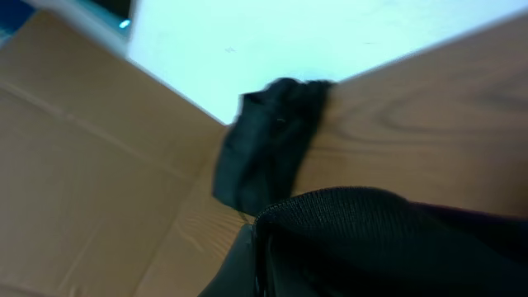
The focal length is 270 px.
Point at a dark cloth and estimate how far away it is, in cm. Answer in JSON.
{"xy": [266, 141], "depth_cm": 40.1}
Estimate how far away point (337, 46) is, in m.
0.398
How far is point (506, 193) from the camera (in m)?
0.193
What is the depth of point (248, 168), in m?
0.398
